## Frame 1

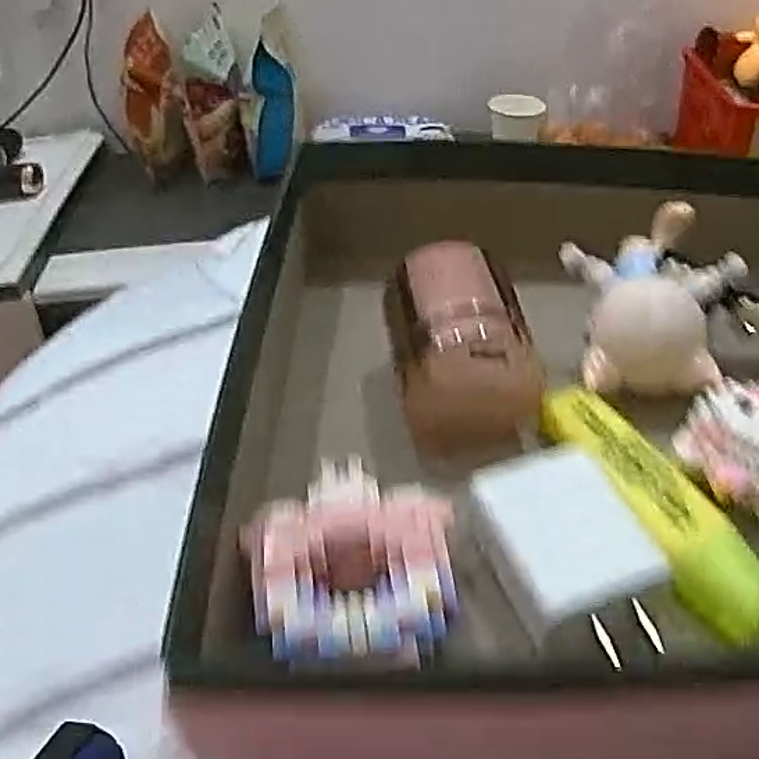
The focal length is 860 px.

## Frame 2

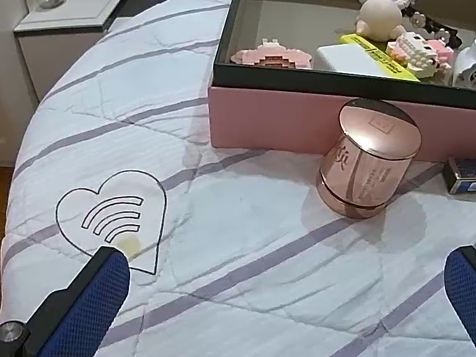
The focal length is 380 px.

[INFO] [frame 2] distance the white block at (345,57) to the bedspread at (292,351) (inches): 8.0
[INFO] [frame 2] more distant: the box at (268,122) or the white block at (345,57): white block
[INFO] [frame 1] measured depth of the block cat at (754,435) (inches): 9.9
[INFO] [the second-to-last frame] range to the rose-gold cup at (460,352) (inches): 10.0
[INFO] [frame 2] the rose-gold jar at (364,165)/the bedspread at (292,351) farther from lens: rose-gold jar
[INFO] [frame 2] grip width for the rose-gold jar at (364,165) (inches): 1.6
